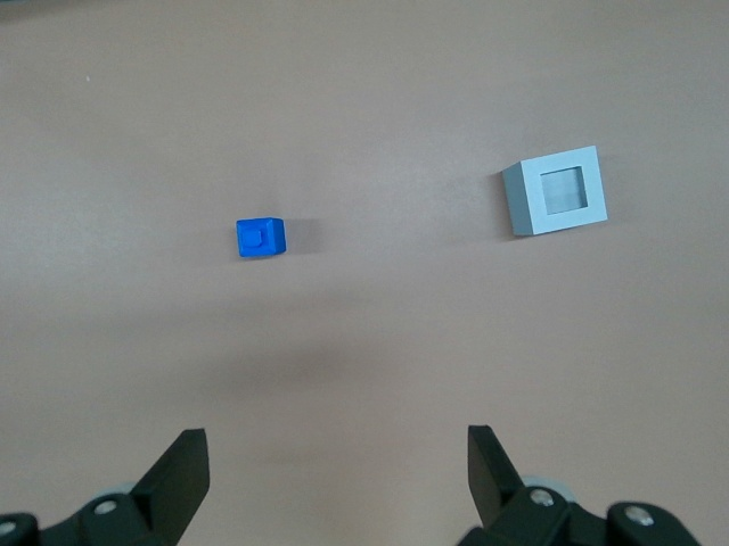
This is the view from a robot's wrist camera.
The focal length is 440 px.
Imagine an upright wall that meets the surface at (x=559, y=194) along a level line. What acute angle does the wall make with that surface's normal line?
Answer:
approximately 2°
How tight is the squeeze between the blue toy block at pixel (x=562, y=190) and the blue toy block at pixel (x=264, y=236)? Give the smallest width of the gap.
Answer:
approximately 0.30 meters
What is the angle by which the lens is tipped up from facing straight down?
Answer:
approximately 4°
